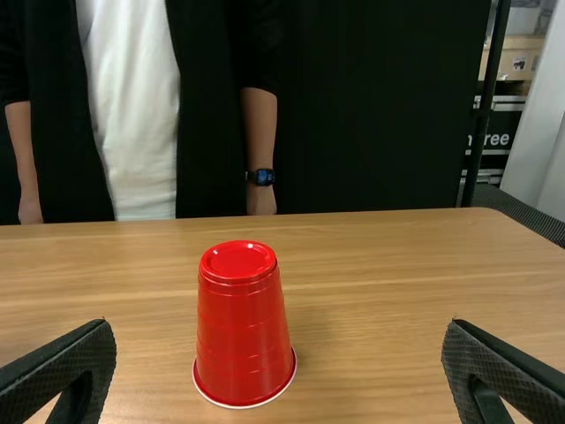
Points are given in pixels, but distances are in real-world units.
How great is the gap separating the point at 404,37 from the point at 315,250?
62.0cm

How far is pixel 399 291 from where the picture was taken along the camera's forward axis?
418mm

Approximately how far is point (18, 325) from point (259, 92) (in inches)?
20.69

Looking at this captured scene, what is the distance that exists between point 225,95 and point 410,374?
1.727ft

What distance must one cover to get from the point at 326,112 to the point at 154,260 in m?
0.565

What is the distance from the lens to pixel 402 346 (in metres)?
0.334

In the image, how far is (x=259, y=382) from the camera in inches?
10.83

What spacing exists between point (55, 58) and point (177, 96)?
20.2cm

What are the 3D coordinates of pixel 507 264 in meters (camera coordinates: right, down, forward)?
(0.319, 0.071, 0.470)

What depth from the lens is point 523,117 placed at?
193.8 cm

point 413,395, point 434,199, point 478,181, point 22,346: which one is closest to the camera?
point 413,395

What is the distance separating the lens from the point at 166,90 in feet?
1.962

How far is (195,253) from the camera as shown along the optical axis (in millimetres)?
514

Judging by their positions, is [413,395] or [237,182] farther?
[237,182]

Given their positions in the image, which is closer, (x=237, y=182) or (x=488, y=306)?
(x=488, y=306)

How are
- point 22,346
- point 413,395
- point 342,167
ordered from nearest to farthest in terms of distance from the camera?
1. point 413,395
2. point 22,346
3. point 342,167

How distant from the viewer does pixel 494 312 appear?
1.241 ft

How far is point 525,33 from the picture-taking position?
1.983 metres

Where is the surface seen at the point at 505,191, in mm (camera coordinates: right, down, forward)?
(1405, -137, 2086)

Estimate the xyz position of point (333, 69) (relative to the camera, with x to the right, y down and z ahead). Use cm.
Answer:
(13.6, -34.8, 82.3)

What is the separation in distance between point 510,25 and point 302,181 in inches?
76.54

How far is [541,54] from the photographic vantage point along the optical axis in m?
1.832

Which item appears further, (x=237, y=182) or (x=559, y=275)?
(x=237, y=182)
